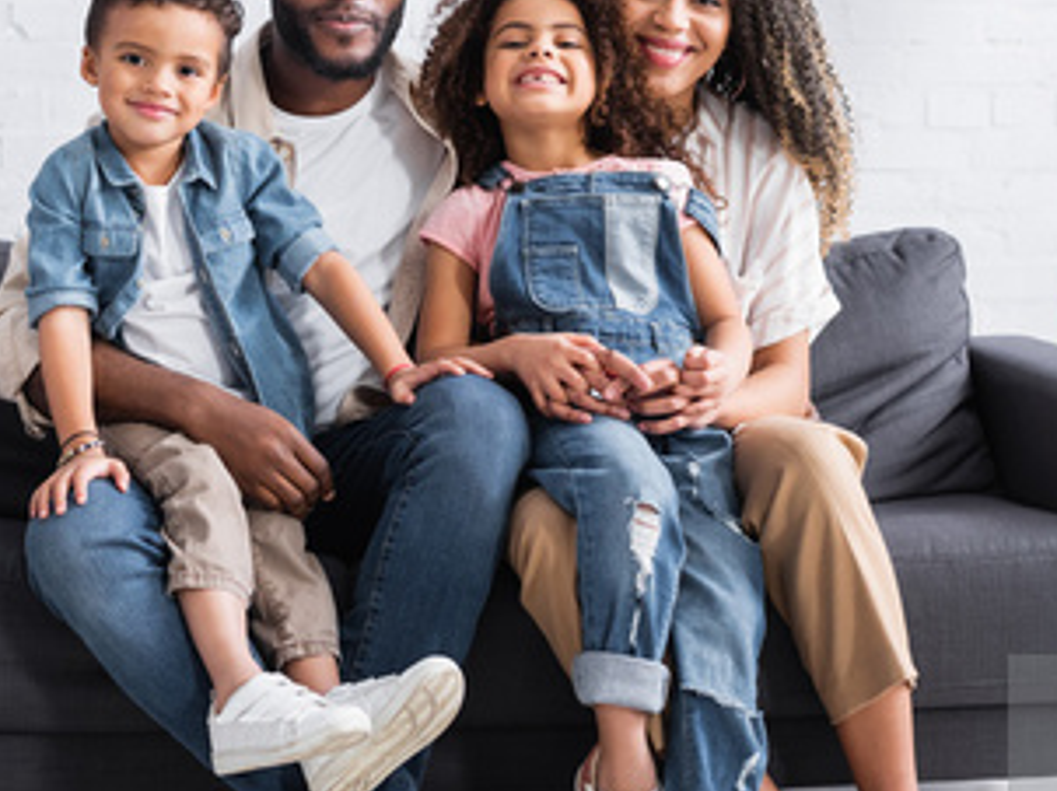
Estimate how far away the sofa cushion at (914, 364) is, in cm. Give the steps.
Edge pixels: (873, 234), (911, 500)
Real size ≈ 31.8 cm
Size in pixels = sqrt((911 - 873)^2 + (500 - 234)^2) = 269 px
Focal length ≈ 2060 px
Depth = focal length * real size / size in pixels = 2060 * 31.8 / 269 = 243.5 cm
